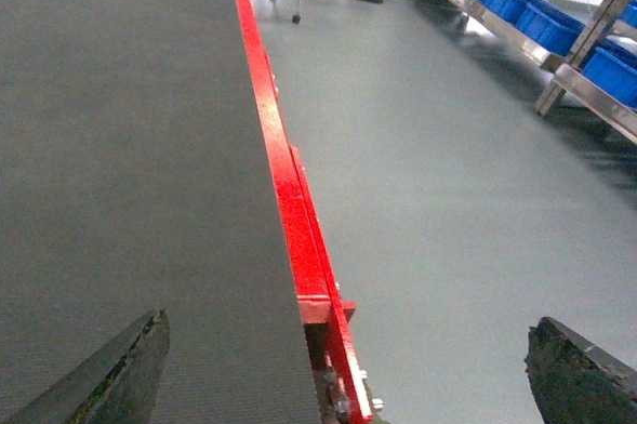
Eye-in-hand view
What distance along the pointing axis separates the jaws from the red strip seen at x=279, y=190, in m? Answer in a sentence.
The approach depth from the fingertips to the red strip seen at x=279, y=190 is about 0.346 m.
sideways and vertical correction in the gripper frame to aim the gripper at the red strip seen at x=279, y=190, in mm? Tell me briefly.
The gripper should go 33 mm left and 139 mm down.
